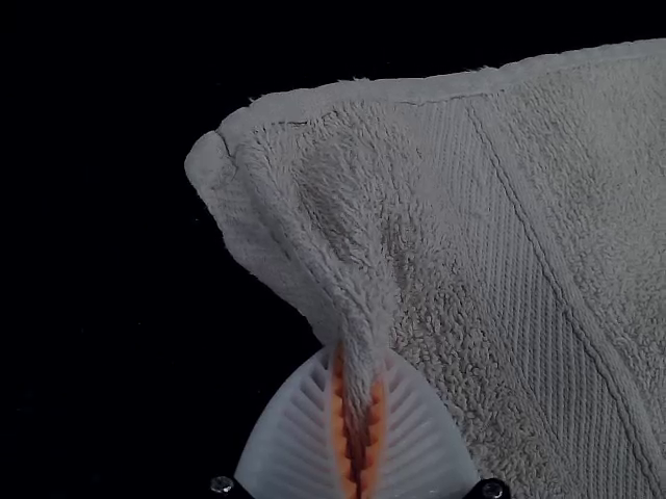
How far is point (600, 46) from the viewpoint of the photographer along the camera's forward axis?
6.60 inches

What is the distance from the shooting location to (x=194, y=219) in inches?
5.19
